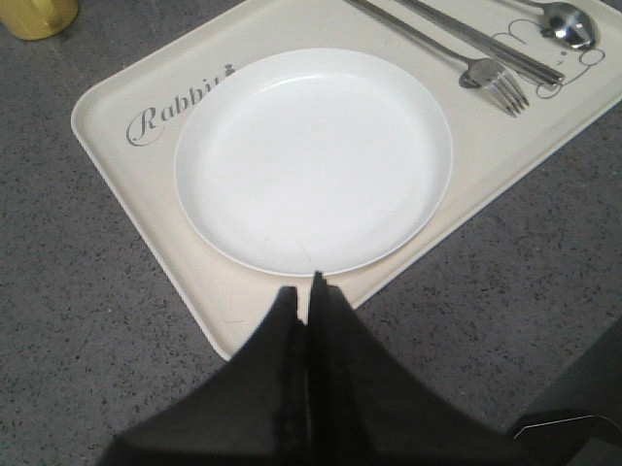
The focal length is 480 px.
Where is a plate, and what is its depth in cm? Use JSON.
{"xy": [313, 160], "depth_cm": 33.2}
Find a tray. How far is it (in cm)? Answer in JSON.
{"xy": [127, 146], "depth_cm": 35.7}
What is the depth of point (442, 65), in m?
0.362
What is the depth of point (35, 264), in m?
0.316
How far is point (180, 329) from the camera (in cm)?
28.4
